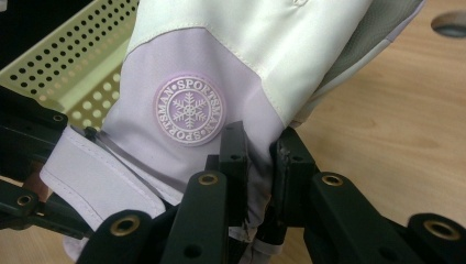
**0.01 m of clearance, enough for the round lilac snowflake badge? (yes/no)**
no

**the depth at the round lilac snowflake badge in metres?**
about 0.10 m

